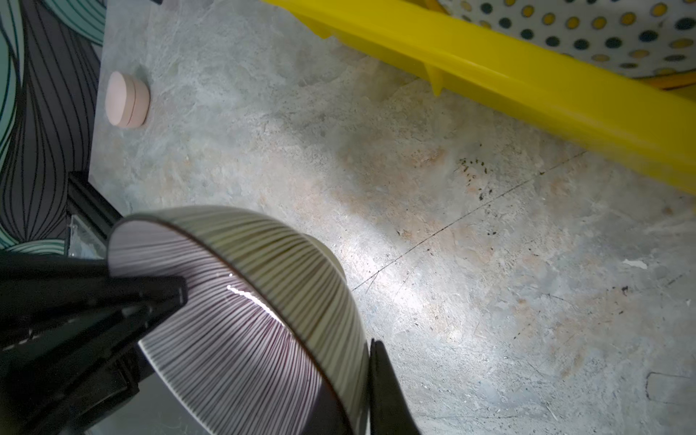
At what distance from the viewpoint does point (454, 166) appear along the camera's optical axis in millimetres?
182

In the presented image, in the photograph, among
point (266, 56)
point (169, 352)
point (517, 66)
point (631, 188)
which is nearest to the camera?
point (517, 66)

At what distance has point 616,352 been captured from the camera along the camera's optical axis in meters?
0.161

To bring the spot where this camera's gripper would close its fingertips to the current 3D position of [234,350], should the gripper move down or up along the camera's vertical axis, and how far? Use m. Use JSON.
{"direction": "down", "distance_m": 0.020}

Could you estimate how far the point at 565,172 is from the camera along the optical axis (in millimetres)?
157

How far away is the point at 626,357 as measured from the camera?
0.522ft

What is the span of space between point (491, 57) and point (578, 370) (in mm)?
206

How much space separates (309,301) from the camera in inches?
2.79

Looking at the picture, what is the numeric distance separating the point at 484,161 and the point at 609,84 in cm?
10.3

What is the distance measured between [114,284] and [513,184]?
0.219 meters

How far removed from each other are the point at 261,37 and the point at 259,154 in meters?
0.100

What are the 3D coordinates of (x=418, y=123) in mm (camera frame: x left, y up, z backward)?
(-46, 65, -187)

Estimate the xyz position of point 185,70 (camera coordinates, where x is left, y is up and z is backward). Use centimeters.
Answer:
(18.9, 14.8, -26.9)

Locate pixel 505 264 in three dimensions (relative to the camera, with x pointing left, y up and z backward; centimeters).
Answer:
(-10.7, -3.4, -17.8)

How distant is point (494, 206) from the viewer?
0.176 meters

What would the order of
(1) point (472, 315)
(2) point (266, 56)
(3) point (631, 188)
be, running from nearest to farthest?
(3) point (631, 188), (1) point (472, 315), (2) point (266, 56)

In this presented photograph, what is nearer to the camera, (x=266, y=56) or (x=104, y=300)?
(x=104, y=300)

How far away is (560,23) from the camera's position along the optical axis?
120 mm

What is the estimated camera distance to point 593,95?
7.4 centimetres

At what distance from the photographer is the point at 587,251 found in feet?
0.522

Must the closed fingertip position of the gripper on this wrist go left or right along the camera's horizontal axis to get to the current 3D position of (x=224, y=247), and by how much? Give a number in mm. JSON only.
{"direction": "left", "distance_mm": 34}

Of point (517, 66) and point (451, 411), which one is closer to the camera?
point (517, 66)

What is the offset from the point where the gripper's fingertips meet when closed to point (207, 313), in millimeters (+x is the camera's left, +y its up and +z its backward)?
(78, 1, -35)

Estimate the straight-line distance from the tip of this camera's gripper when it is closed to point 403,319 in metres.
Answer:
0.132

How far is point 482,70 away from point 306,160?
170 millimetres

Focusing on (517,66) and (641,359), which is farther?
(641,359)

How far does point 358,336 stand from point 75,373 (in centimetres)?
10.9
